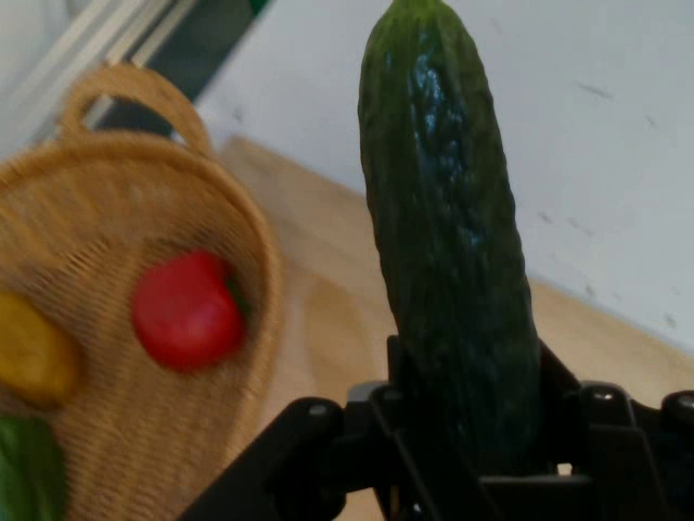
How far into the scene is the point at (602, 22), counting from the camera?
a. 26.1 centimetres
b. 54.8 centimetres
b
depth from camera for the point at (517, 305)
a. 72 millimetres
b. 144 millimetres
b
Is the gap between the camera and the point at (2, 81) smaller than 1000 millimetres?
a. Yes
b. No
a
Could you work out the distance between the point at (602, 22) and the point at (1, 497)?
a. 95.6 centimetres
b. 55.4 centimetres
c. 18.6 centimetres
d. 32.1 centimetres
b
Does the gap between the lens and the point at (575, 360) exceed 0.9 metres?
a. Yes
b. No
b
